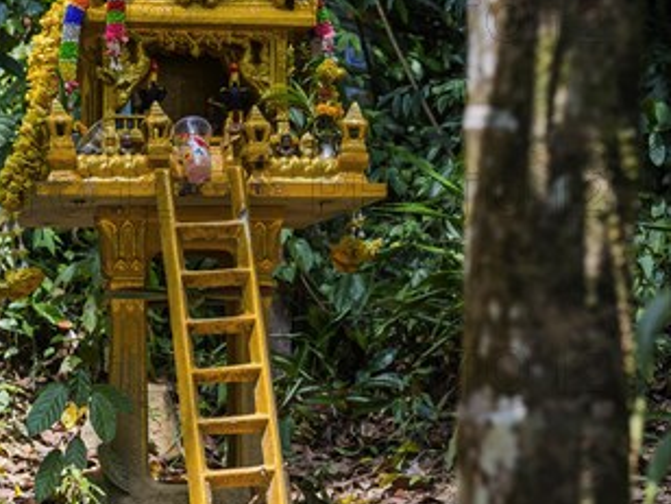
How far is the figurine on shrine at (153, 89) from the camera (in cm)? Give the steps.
Edges: (158, 63), (139, 111)
True size ≈ 19.3 cm
Size in the image = √((158 - 139)² + (111 - 63)²) = 52 px
Focal length ≈ 1540 px
Distance from the camera = focal length · true size / size in the image = 1540 · 19.3 / 52 = 571.6 cm
